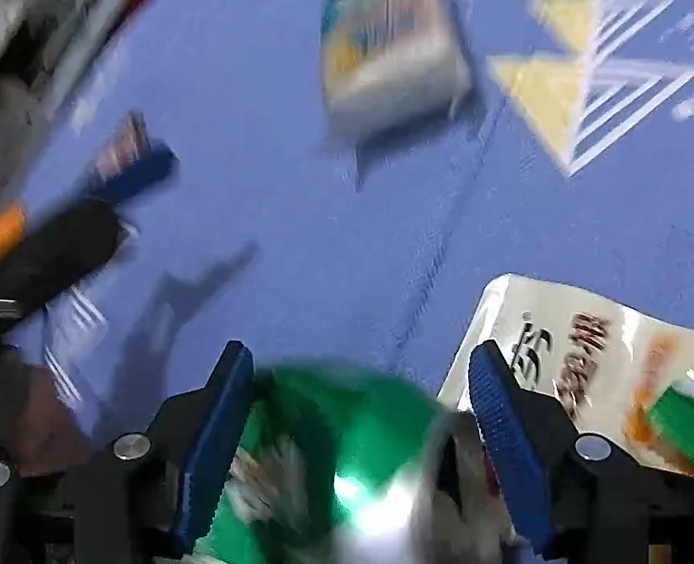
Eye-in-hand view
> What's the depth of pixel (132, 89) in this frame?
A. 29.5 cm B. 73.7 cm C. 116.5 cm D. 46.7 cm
D
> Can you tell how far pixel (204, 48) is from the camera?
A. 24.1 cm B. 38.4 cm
B
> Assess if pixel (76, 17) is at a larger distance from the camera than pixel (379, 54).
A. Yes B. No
A
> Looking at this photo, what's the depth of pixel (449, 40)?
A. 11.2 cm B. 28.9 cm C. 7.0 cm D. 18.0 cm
D
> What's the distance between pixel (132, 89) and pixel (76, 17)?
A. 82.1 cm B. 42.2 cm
A
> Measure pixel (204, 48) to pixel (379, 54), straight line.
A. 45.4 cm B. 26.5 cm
B
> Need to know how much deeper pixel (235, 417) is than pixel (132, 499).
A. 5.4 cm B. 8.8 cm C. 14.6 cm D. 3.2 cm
D
